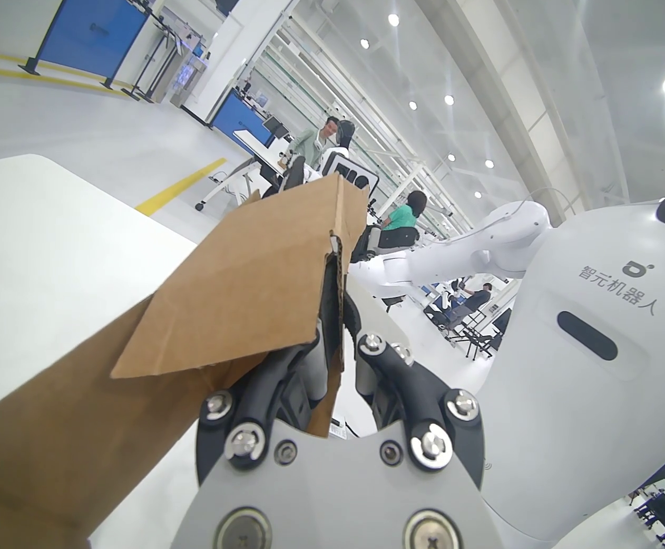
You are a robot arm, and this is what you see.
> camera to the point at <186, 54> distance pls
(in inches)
Maybe 149.1 in.
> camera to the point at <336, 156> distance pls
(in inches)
Maybe 11.7 in.
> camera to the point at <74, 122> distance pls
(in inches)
Maybe 75.6 in.
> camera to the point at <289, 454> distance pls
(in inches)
Maybe 2.3 in.
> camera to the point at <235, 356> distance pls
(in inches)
Maybe 2.9 in.
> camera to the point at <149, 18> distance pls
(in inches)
Maybe 108.4 in.
